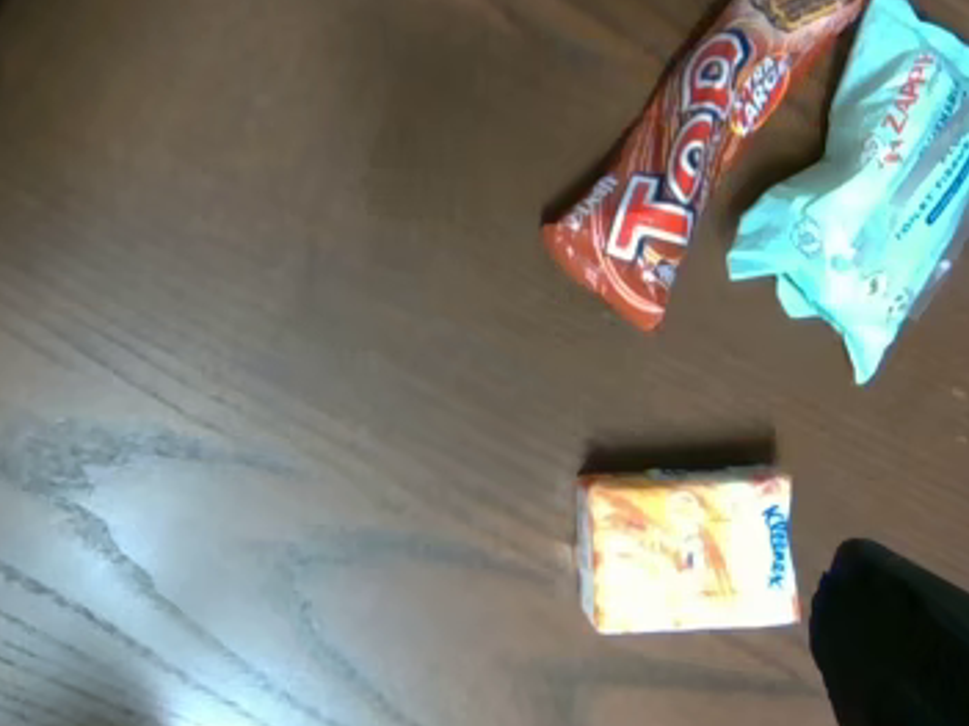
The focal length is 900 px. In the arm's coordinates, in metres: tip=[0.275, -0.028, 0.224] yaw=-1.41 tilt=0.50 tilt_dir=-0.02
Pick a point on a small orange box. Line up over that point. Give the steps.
Small orange box: pixel (683, 536)
Going straight down, the gripper lands at: (317, 387)
Offset right in the image: about 0.125 m
Offset up in the image: about -0.049 m
Image right, in the arm's axes = (cos(yaw), sin(yaw)) = (cos(-1.41), sin(-1.41)) = (0.160, -0.987)
Image up, in the arm's axes = (-sin(yaw), cos(yaw)) = (0.987, 0.160)
Move = offset right * image right + offset up * image up = 0.125 * (0.160, -0.987) + (-0.049) * (0.987, 0.160) = (-0.028, -0.131) m
Target = tip + move = (0.275, -0.028) + (-0.028, -0.131) = (0.247, -0.159) m
Distance to move = sqrt((-0.028)^2 + (-0.131)^2) = 0.134 m
Lined up already (within 0.02 m)? 0.134 >= 0.02, so no
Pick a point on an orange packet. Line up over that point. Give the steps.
Orange packet: pixel (619, 238)
Going straight down, the gripper lands at: (317, 387)
Offset right in the image: about 0.104 m
Offset up in the image: about 0.054 m
Image right, in the arm's axes = (cos(yaw), sin(yaw)) = (cos(-1.41), sin(-1.41)) = (0.160, -0.987)
Image up, in the arm's axes = (-sin(yaw), cos(yaw)) = (0.987, 0.160)
Move = offset right * image right + offset up * image up = 0.104 * (0.160, -0.987) + 0.054 * (0.987, 0.160) = (0.070, -0.094) m
Target = tip + move = (0.275, -0.028) + (0.070, -0.094) = (0.345, -0.122) m
Distance to move = sqrt(0.070^2 + (-0.094)^2) = 0.117 m
Lined up already (within 0.02 m)? 0.117 >= 0.02, so no
